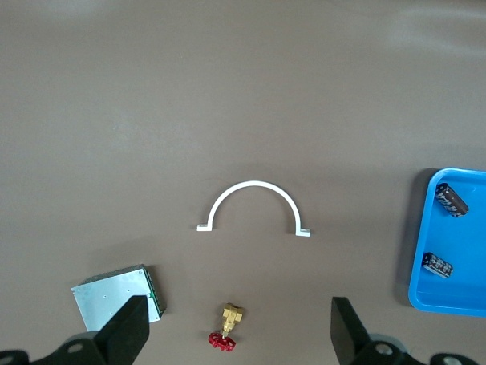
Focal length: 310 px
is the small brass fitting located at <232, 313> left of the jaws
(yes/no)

yes

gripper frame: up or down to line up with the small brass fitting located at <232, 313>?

It's down.

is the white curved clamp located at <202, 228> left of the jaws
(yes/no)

yes

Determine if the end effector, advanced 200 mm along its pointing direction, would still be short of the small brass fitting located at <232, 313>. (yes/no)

yes

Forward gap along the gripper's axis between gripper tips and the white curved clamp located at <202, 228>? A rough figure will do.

It's 0.37 m.

